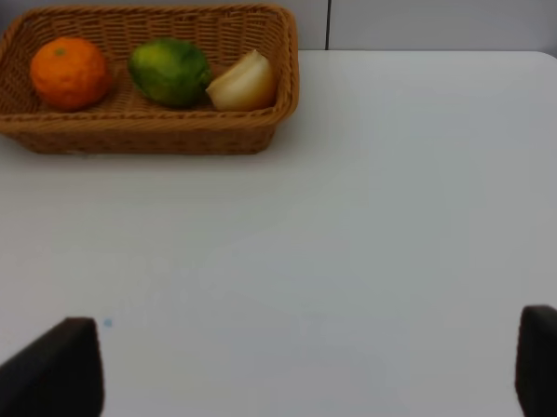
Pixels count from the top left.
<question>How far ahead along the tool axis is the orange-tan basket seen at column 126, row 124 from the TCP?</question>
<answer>About 37.1 centimetres.</answer>
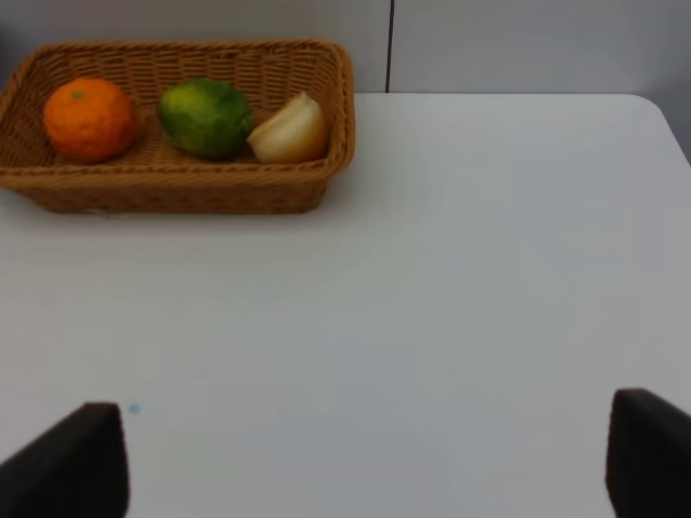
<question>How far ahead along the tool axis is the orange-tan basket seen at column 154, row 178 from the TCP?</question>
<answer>About 37.2 centimetres.</answer>
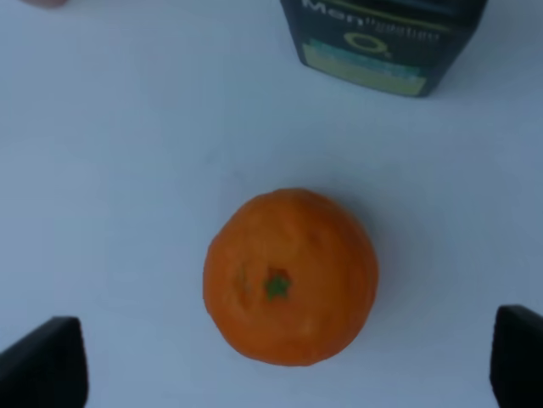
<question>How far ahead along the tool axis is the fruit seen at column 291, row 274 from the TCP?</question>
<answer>About 6.3 centimetres.</answer>
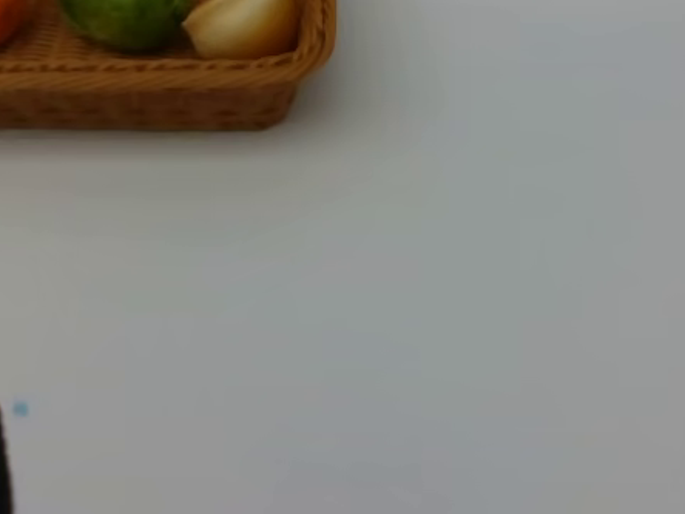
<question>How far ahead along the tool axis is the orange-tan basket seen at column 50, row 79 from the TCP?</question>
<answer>About 37.2 centimetres.</answer>
